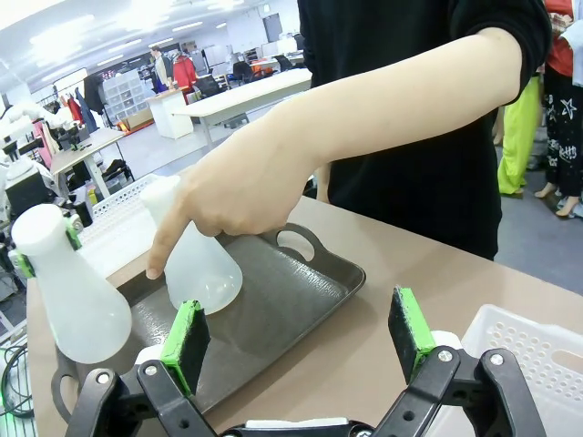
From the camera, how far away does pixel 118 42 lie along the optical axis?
4663mm

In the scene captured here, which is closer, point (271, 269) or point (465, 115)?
point (465, 115)

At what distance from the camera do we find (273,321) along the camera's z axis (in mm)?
378

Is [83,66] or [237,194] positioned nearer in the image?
[237,194]

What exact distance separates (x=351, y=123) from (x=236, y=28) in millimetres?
6511

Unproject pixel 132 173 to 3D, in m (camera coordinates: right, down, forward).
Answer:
(-2.072, -0.680, 3.913)

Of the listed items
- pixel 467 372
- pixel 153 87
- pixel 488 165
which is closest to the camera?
pixel 467 372

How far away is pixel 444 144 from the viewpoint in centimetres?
42.2

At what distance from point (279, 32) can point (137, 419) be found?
6896 mm

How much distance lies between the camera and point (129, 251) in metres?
0.589

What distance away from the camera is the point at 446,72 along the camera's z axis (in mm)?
235

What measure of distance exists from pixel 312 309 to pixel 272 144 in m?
0.221

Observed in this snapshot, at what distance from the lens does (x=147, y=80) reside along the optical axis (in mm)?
5347

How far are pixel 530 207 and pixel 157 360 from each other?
230.7cm

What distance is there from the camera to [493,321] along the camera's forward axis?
9.33 inches

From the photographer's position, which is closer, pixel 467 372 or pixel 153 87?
pixel 467 372

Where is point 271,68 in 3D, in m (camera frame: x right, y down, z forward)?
(-0.411, -3.007, 5.838)

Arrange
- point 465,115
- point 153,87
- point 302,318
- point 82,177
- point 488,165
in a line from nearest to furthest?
point 465,115, point 302,318, point 488,165, point 82,177, point 153,87

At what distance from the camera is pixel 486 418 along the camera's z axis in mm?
77

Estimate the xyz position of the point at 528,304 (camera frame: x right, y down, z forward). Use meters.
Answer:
(0.268, 0.089, 0.301)

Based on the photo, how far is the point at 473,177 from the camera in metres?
0.442

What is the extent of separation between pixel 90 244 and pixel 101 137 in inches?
80.98

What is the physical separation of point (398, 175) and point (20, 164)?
1.704 feet
